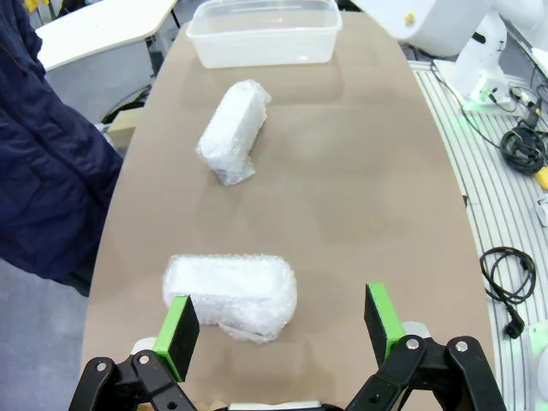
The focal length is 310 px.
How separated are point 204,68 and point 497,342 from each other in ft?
2.812

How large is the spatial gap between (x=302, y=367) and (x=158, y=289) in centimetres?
22.5

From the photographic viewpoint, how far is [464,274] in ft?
1.301

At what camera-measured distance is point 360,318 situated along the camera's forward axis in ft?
1.250

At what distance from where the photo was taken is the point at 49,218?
455mm

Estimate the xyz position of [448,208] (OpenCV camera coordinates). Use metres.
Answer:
(0.276, -0.004, 0.452)

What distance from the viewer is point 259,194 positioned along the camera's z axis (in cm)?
48.1

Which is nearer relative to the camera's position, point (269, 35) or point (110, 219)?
point (110, 219)

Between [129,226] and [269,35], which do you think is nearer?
[129,226]

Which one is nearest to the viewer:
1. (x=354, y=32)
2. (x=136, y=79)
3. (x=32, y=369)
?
(x=354, y=32)

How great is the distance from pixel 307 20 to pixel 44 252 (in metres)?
0.780

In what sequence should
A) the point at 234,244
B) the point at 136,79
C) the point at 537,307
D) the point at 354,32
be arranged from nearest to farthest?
the point at 234,244
the point at 537,307
the point at 354,32
the point at 136,79

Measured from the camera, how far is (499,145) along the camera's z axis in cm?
68.2

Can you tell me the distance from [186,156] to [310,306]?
1.082 feet

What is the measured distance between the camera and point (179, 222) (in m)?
0.465

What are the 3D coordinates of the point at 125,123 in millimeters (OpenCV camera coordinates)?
(-844, -485, 1548)

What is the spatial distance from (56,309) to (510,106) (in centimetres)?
216.7

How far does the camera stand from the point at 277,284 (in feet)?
1.070

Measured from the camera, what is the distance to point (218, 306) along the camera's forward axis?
1.066ft

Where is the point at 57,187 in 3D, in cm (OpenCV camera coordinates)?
(-38.7, -4.2, 45.3)

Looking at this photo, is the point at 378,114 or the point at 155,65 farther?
the point at 155,65

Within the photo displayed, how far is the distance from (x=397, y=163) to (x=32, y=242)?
667mm

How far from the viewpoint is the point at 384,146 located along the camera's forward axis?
517 millimetres
